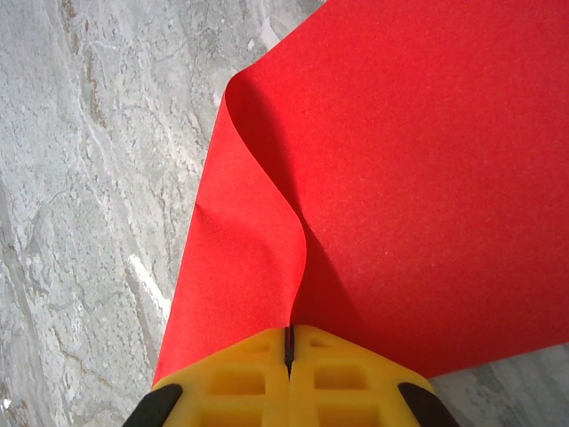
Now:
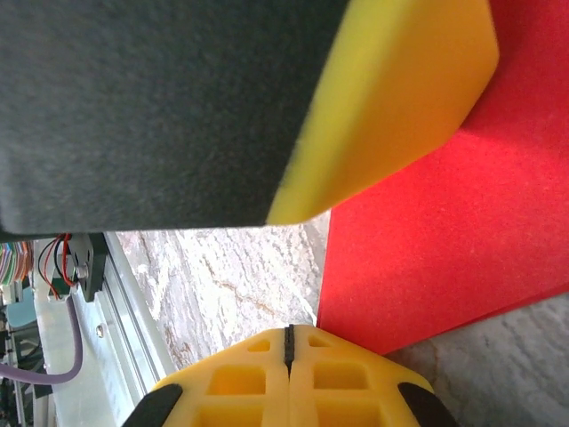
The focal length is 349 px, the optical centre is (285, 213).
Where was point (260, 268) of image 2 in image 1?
[104, 350]
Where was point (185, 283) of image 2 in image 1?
[30, 345]
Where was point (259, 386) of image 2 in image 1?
moved
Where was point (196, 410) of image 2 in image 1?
on the gripper
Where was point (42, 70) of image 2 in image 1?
out of view
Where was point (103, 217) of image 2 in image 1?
moved
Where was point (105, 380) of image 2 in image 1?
out of view
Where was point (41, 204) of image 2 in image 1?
out of view
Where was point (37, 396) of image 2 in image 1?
out of view
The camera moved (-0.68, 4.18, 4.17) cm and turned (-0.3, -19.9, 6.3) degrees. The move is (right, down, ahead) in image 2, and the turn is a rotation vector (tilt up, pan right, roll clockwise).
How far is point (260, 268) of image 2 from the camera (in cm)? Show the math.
Same point in image 1: (104, 350)
Lens distortion: small
With the camera's turn undone = (104, 350) rotated by (0.3, 19.9, -6.3) degrees = (253, 345)
Shift in y = 345 - 268 = 77 px
Pixels from centre = 345 - 213 = 132 px
Depth = (focal length × move down - pixels from centre × move ahead) / shift = (349 × 4.18 - 132 × 4.17) / 77 = (1458.82 - 550.44) / 77 = 908.38 / 77 = 11.8 cm
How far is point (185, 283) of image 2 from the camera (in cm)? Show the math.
Same point in image 1: (30, 345)
Lens distortion: small
With the camera's turn undone = (30, 345) rotated by (0.3, 19.9, -6.3) degrees = (196, 340)
Shift in y = 340 - 283 = 57 px
Pixels from centre = 340 - 213 = 127 px
Depth = (focal length × move down - pixels from centre × move ahead) / shift = (349 × 4.18 - 127 × 4.17) / 57 = (1458.82 - 529.59) / 57 = 929.23 / 57 = 16.3 cm
